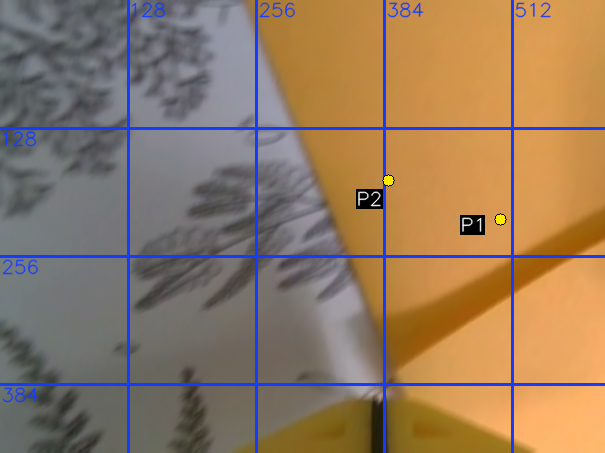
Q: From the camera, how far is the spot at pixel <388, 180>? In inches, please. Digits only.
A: 3.9
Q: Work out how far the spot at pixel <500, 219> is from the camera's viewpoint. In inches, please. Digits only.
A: 4.1
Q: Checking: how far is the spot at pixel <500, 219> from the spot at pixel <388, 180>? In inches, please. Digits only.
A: 0.9
